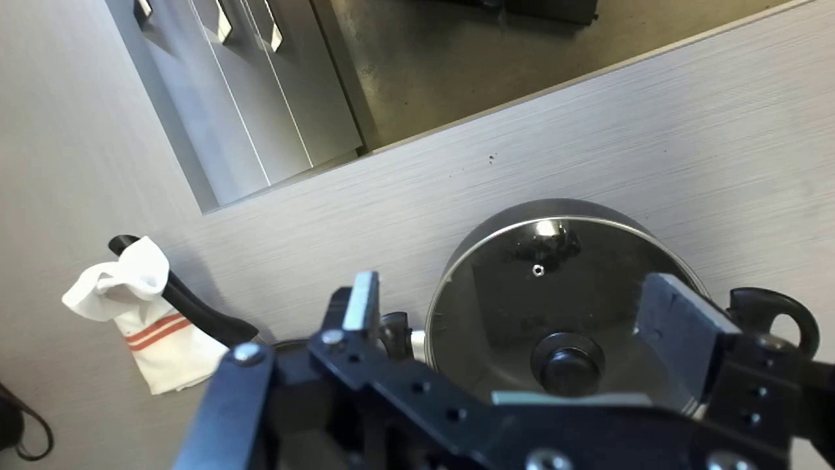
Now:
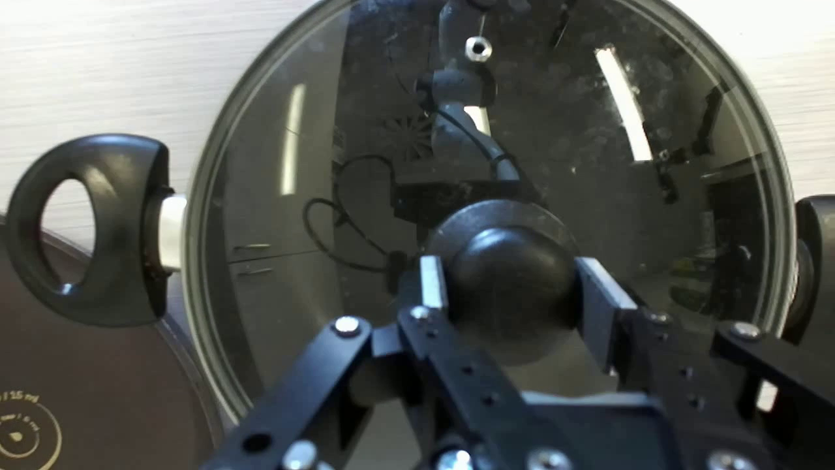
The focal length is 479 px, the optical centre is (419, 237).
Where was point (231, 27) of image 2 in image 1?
[412, 216]
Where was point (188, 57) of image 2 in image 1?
[393, 235]
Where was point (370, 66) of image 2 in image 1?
[497, 268]
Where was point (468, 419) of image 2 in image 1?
on the gripper
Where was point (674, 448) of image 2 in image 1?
on the gripper
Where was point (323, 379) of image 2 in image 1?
on the gripper
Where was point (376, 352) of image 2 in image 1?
on the gripper
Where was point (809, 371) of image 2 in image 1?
on the gripper
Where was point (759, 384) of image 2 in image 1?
on the gripper
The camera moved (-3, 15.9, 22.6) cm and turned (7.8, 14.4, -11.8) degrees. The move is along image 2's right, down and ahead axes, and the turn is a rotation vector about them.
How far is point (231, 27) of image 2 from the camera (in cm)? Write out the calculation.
Match in image 1: (412, 216)
Lens distortion: small
Without the rotation = (412, 216) rotated by (-7.8, -14.4, 11.8) degrees = (287, 268)
Shift in y = 268 − 27 = 241 px
Pixels from centre = 268 − 237 = 31 px
Depth = (focal length × move down − pixels from centre × move ahead) ÷ shift = (479 × 15.9 − 31 × 22.6) ÷ 241 = (7616.1 − 700.6) ÷ 241 = 6915.5 ÷ 241 = 28.7 cm
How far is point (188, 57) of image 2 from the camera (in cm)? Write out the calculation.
Match in image 1: (393, 235)
Lens distortion: small
Without the rotation = (393, 235) rotated by (-7.8, -14.4, 11.8) degrees = (262, 283)
Shift in y = 283 − 57 = 226 px
Pixels from centre = 283 − 237 = 46 px
Depth = (focal length × move down − pixels from centre × move ahead) ÷ shift = (479 × 15.9 − 46 × 22.6) ÷ 226 = (7616.1 − 1039.6) ÷ 226 = 6576.5 ÷ 226 = 29.1 cm
